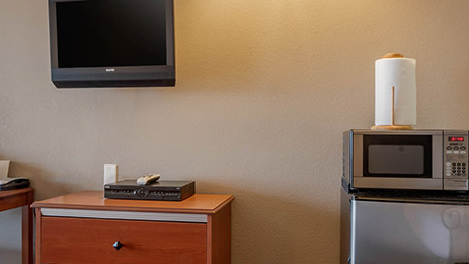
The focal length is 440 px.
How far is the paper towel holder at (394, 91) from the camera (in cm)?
191.4
